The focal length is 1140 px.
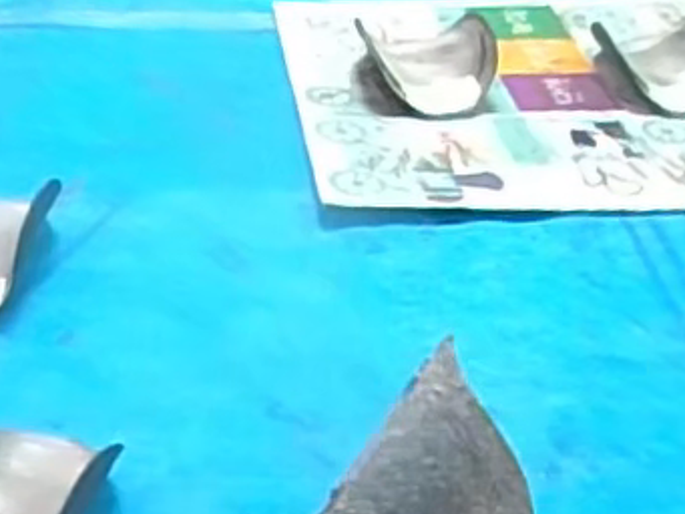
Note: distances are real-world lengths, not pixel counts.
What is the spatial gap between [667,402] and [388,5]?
573 millimetres

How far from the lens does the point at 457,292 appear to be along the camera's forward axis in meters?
0.70

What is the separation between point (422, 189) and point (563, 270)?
11.8 centimetres

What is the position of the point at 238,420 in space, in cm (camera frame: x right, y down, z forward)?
(-5.6, 8.7, 60.7)

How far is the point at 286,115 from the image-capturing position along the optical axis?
90.0 centimetres

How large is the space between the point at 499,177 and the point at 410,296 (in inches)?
6.52

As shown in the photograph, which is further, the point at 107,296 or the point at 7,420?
the point at 107,296

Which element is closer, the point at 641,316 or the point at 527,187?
the point at 641,316

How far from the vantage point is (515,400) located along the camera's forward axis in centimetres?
62.0

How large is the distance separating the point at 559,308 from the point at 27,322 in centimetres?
31.8

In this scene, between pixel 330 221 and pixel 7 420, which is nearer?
pixel 7 420

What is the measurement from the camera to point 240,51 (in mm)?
1003

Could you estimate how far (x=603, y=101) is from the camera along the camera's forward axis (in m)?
0.95

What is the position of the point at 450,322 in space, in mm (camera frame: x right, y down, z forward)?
(64, 39, 675)

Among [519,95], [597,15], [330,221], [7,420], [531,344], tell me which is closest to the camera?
[7,420]

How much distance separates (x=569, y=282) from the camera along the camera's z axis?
2.364 ft

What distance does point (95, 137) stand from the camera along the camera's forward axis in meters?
0.86

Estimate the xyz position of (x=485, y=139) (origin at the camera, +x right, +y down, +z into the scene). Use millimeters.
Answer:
(107, -88, 868)

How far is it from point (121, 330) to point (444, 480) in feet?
1.34

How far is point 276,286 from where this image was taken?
0.72 metres

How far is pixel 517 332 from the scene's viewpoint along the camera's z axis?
0.67m

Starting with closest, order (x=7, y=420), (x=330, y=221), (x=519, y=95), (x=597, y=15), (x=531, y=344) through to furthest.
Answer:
(x=7, y=420)
(x=531, y=344)
(x=330, y=221)
(x=519, y=95)
(x=597, y=15)

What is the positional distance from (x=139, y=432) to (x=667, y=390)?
29.2 centimetres
